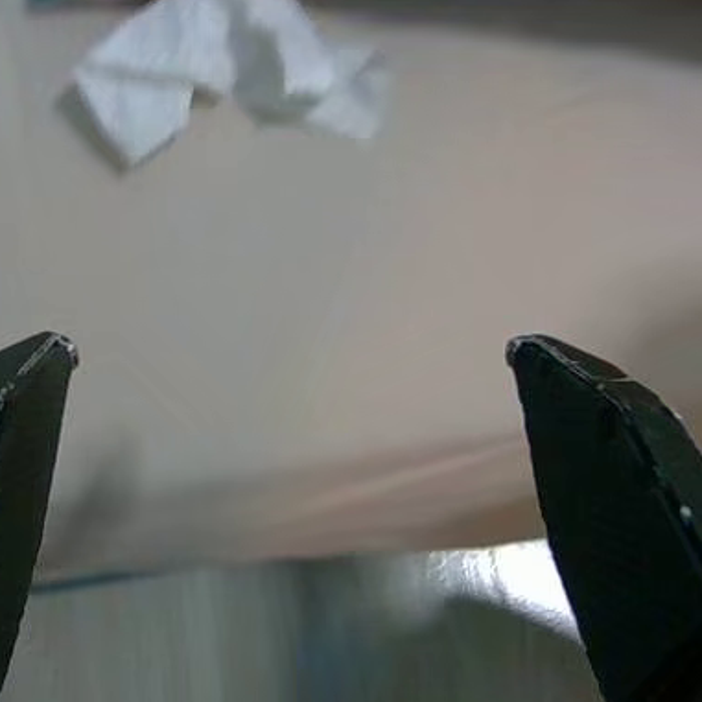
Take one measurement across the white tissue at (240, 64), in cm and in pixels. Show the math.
Real size ≈ 13.5 cm
Edge pixels: (74, 82), (371, 51)
Size in the image = √((371 - 74)² + (82 - 51)²) = 299 px
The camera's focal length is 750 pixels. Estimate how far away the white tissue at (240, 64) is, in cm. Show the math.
Distance = focal length · real size / size in the image = 750 · 13.5 / 299 = 33.9 cm
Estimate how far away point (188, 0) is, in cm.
34.4
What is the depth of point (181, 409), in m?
0.305
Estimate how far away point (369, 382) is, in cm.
29.8
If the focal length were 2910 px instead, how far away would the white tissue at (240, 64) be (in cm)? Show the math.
Distance = focal length · real size / size in the image = 2910 · 13.5 / 299 = 131.4 cm
